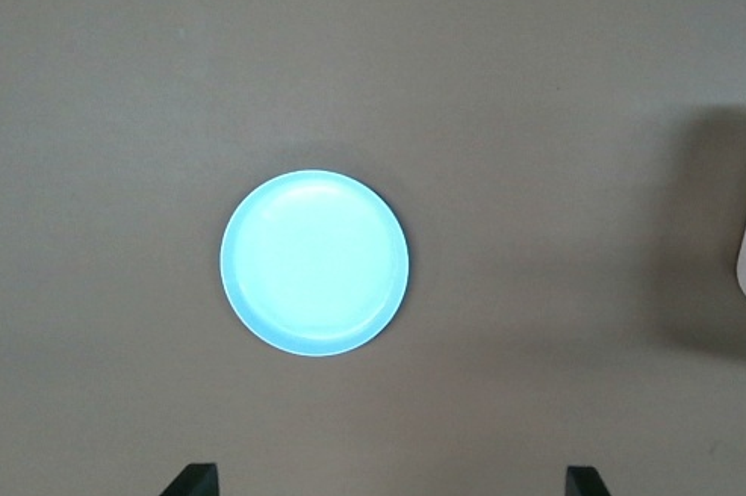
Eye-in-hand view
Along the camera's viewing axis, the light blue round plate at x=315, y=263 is 594 millimeters out.
